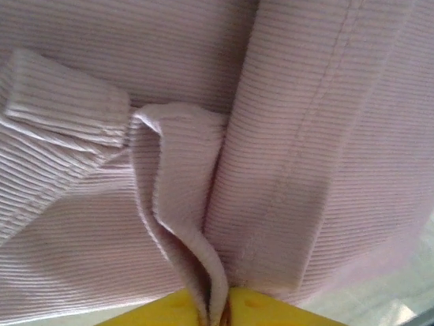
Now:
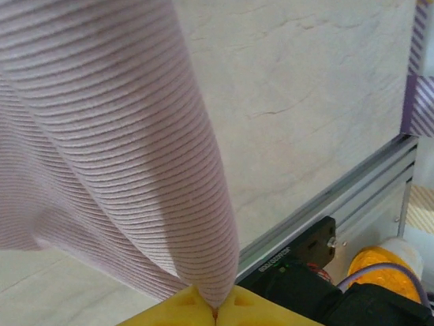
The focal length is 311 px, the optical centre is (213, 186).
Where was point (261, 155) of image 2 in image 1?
out of view
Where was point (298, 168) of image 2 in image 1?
out of view
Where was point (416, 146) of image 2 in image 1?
out of view
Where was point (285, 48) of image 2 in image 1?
out of view
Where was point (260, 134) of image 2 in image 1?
out of view
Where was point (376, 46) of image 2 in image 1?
out of view
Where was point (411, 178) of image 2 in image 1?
out of view
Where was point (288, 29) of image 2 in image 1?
out of view
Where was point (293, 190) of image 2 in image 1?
out of view
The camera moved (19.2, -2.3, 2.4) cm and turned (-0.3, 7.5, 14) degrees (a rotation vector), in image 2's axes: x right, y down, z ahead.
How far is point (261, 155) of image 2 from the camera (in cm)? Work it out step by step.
In image 1: out of view, so can't triangulate
Depth ≈ 27.1 cm
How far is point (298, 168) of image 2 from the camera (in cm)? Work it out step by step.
In image 1: out of view, so can't triangulate
Depth ≈ 31.0 cm
